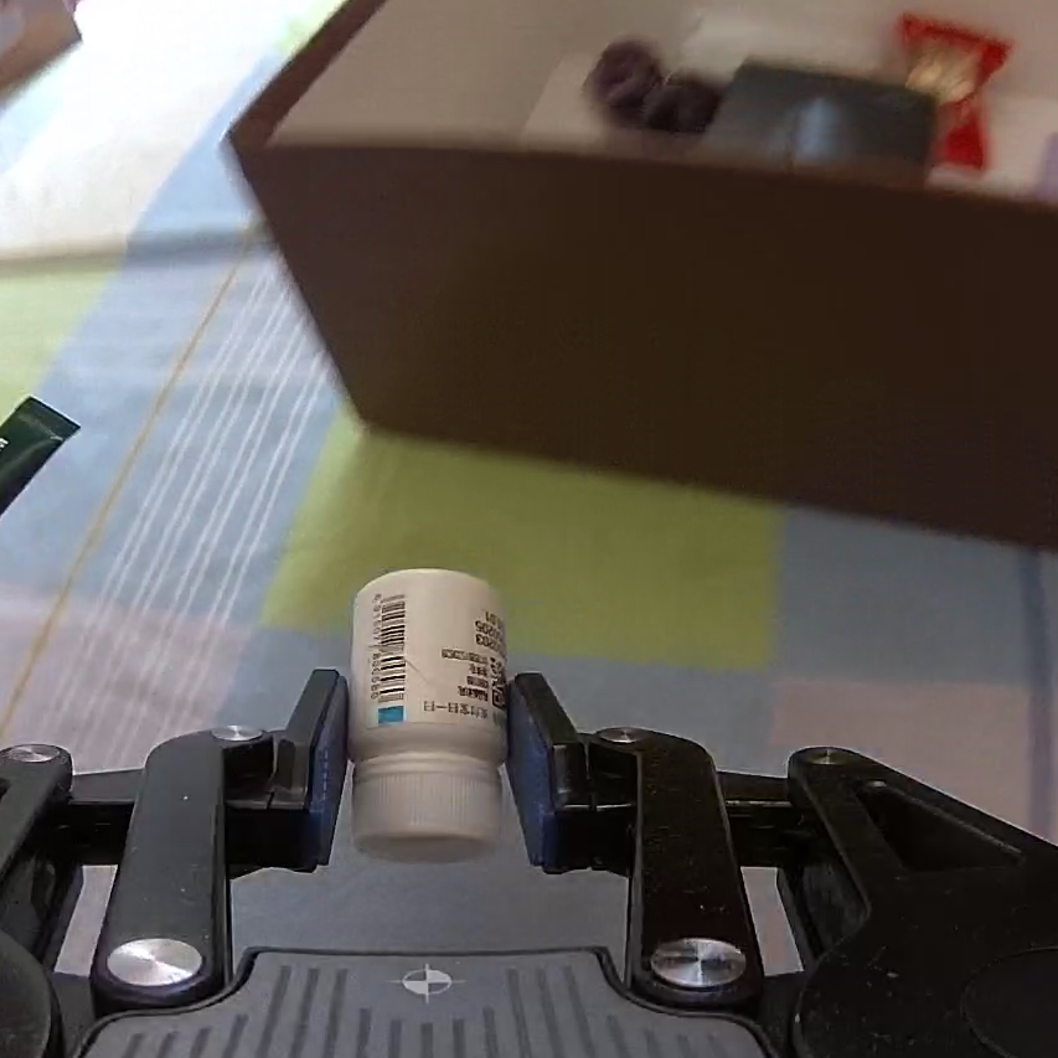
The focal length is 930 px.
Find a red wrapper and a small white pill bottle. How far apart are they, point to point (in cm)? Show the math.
Red wrapper: pixel (956, 81), depth ≈ 30.0 cm
Small white pill bottle: pixel (429, 682), depth ≈ 12.3 cm
Offset across the image ≈ 27.8 cm
Depth offset = 30.0 - 12.3 = 17.7 cm
Distance = √(offset across the image² + depth offset²) = √(27.8² + 17.7²) = 33.0 cm
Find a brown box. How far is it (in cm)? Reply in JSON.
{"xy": [863, 360], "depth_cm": 19.0}
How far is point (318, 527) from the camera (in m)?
0.285
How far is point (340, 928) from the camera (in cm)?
20.7
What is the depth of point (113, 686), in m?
0.266
